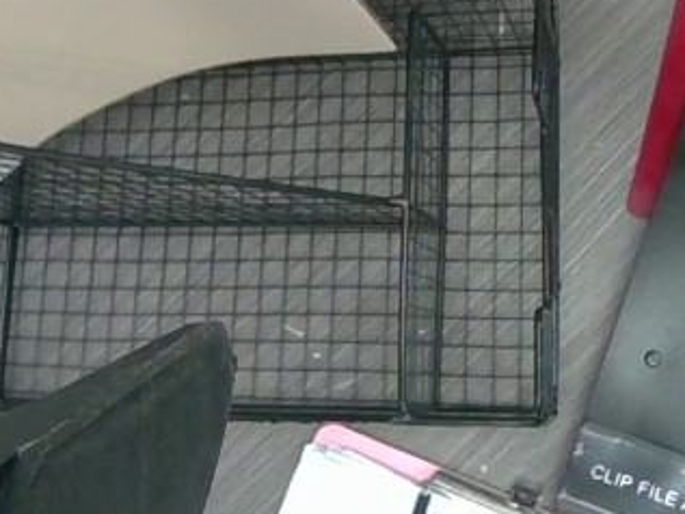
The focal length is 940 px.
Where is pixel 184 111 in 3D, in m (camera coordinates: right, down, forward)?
(-0.083, -0.080, 0.533)

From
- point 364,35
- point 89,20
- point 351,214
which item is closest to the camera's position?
point 89,20

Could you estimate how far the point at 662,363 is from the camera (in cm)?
41.8

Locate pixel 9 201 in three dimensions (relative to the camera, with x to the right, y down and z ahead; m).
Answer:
(-0.179, -0.031, 0.555)

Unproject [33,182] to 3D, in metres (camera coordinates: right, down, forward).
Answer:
(-0.167, -0.042, 0.554)

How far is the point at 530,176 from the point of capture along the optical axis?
0.465 metres

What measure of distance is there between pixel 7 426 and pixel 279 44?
310mm

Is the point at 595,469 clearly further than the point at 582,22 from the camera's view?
No

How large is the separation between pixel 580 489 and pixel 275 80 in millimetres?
267

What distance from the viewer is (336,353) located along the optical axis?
1.590 feet

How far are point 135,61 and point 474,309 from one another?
7.63 inches

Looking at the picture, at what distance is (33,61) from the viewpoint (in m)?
0.389

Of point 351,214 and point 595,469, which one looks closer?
point 595,469

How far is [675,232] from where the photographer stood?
16.75 inches

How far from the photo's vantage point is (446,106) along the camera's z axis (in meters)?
0.484

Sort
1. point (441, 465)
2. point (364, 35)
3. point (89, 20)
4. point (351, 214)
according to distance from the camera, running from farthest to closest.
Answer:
1. point (351, 214)
2. point (441, 465)
3. point (364, 35)
4. point (89, 20)

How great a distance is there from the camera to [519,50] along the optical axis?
1.558 ft

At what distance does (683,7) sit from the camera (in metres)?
0.449

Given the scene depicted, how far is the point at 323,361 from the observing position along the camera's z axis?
48.6 centimetres

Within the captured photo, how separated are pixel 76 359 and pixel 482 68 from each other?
266 mm

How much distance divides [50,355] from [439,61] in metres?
0.261

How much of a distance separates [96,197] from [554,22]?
26.6 cm
